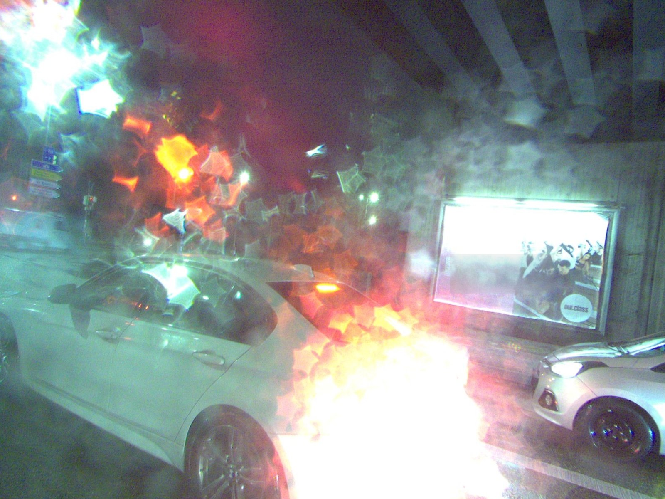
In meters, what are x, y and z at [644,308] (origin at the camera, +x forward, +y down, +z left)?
(9.04, 1.22, -6.72)

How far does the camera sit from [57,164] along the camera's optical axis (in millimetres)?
24538

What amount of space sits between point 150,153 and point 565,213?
2772 inches

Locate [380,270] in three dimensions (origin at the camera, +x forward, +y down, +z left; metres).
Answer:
(14.51, 0.72, -1.66)

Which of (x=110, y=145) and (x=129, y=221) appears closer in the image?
(x=129, y=221)

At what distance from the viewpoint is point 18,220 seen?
17.6 metres

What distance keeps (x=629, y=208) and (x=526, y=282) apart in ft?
8.44

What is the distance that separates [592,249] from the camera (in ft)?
30.9

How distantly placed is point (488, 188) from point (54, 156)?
25209 millimetres

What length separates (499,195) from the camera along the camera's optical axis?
10.5 m

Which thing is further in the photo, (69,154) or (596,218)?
(69,154)

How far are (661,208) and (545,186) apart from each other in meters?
2.28

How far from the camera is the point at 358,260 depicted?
620 inches

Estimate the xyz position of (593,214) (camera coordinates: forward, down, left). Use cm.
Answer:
(944, -74, -584)

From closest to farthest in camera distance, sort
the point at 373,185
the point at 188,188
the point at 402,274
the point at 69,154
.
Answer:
the point at 188,188 < the point at 402,274 < the point at 69,154 < the point at 373,185

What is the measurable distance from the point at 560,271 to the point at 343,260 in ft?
27.2

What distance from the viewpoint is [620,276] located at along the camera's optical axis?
922 cm

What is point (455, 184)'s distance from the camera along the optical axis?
36.0 feet

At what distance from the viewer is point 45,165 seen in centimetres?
2399

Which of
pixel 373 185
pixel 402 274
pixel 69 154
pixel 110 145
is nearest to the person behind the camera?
pixel 402 274

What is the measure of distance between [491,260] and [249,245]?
6148cm

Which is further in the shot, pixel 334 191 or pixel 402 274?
pixel 334 191

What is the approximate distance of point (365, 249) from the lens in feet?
53.8
